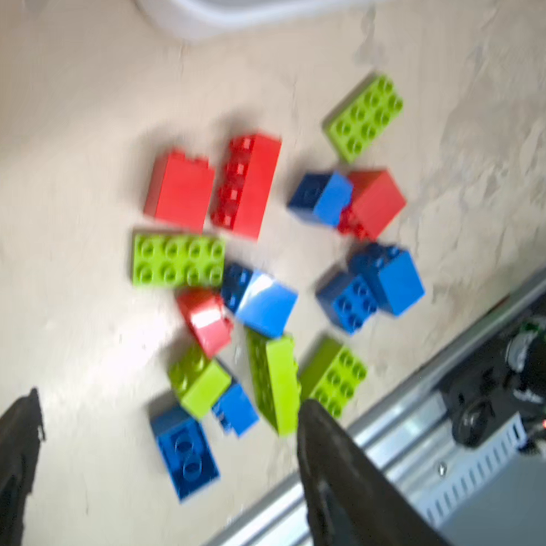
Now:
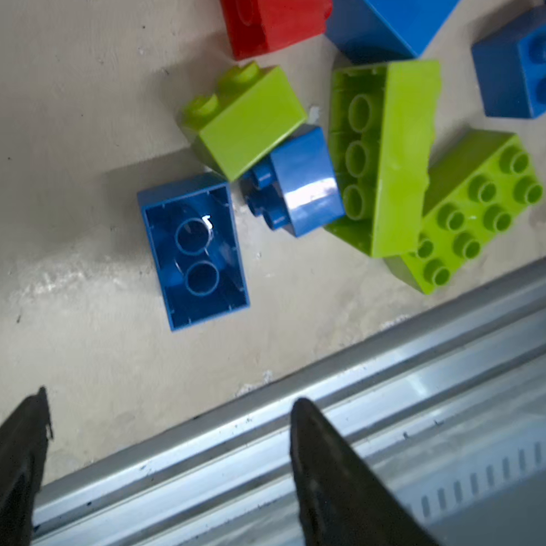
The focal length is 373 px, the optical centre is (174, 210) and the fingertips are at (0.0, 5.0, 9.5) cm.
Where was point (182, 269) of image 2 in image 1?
[180, 467]
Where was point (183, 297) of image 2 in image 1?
[183, 482]
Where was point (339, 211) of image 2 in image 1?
[259, 417]
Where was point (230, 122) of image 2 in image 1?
[195, 394]
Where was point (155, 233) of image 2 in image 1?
[164, 450]
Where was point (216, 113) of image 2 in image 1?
[187, 390]
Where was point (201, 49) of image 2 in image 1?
[177, 336]
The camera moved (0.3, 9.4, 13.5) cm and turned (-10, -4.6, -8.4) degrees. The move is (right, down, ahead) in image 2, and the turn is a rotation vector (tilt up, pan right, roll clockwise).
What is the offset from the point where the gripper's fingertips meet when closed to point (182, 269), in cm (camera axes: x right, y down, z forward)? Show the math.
Match in image 1: (180, 467)
Lens distortion: small, but non-square pixels can throw off triangulation
Estimated depth ≈ 13.9 cm
Right of the camera = (x − centre x) × depth ÷ focal length = (182 − 174) × 13.9 ÷ 373 = 0.3 cm
Down from the camera = (y − centre y) × depth ÷ focal length = (269 − 210) × 13.9 ÷ 373 = 2.2 cm
From the fingertips = (right, down, depth) − fingertips = (0.3, 2.2, 13.9) − (0.0, 5.0, 9.5) = (0.3, -2.8, 4.4) cm
Between the fingers? no
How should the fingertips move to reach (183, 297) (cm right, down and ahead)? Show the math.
Match in image 1: (183, 482)
Lens distortion: small, but non-square pixels can throw off triangulation
Estimated depth ≈ 14.3 cm
Right of the camera = (x − centre x) × depth ÷ focal length = (183 − 174) × 14.3 ÷ 373 = 0.3 cm
Down from the camera = (y − centre y) × depth ÷ focal length = (297 − 210) × 14.3 ÷ 373 = 3.3 cm
From the fingertips = (right, down, depth) − fingertips = (0.3, 3.3, 14.3) − (0.0, 5.0, 9.5) = (0.3, -1.7, 4.8) cm
Between the fingers? no
